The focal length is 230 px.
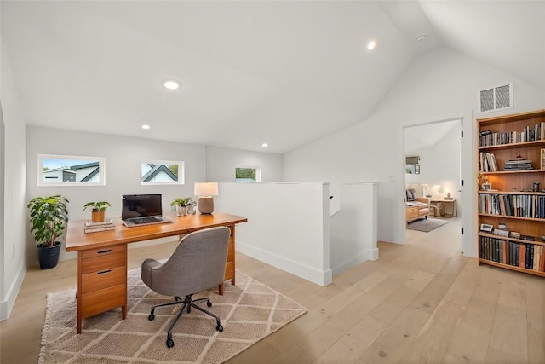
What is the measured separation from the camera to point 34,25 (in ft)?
6.09

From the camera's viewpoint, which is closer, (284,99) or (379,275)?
(379,275)

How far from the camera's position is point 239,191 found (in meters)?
3.95

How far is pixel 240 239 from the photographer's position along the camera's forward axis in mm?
3979

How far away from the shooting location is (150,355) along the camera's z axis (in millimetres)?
1604

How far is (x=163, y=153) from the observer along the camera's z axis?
445 centimetres

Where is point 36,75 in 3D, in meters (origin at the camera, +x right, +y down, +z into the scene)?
(-2.37, -1.07, 2.33)

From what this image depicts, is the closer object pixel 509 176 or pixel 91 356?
pixel 91 356

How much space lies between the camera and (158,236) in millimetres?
1938

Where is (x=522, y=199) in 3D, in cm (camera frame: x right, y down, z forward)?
(317, 22, 295)

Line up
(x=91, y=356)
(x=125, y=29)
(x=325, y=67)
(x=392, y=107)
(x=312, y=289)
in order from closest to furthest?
1. (x=91, y=356)
2. (x=125, y=29)
3. (x=312, y=289)
4. (x=325, y=67)
5. (x=392, y=107)

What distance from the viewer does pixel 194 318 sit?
2033 millimetres

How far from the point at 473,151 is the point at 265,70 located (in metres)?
3.33

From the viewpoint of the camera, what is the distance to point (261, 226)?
11.6 ft

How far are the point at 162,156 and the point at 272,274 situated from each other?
304 centimetres

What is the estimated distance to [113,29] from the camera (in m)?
2.01

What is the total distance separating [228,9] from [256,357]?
280 centimetres

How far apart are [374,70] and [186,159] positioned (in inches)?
148

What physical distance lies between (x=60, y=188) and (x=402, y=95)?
5.91m

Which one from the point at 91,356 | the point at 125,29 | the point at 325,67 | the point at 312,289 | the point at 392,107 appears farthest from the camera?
the point at 392,107

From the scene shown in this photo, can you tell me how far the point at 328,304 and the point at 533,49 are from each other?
3.29m

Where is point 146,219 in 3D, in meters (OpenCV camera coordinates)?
(-1.31, 0.39, 2.42)

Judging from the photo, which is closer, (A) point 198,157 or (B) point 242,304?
(B) point 242,304
